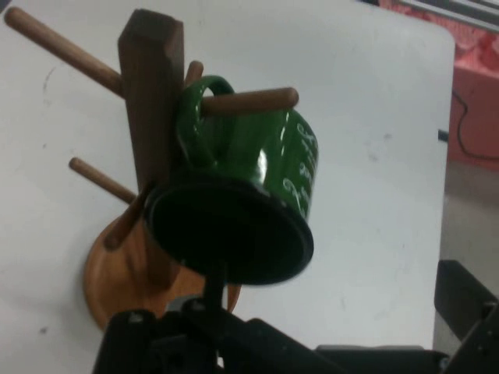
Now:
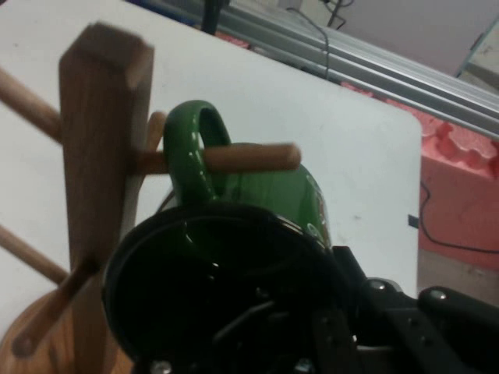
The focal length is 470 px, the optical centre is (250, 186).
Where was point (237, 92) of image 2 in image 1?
[269, 21]
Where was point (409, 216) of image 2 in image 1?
[439, 131]
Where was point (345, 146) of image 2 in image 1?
[377, 68]
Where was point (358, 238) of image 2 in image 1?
[387, 157]
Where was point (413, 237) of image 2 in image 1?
[443, 151]
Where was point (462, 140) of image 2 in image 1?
out of view
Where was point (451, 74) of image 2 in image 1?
out of view
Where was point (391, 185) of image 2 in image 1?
[422, 102]
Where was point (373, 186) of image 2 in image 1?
[404, 105]
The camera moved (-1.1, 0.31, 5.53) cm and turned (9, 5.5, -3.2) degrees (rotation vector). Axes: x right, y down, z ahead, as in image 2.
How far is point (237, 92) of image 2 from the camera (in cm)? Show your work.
Match in image 1: (269, 21)
Lens distortion: small
Without the rotation = (269, 21) rotated by (-9, -5.5, 3.2) degrees = (231, 100)
Disparity in y = 100 - 92 = 8 px, too small to triangulate
Depth by eye ~ 65.9 cm
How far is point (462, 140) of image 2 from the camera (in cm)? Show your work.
Match in image 1: out of view, so can't triangulate
Depth by eye ~ 114.0 cm
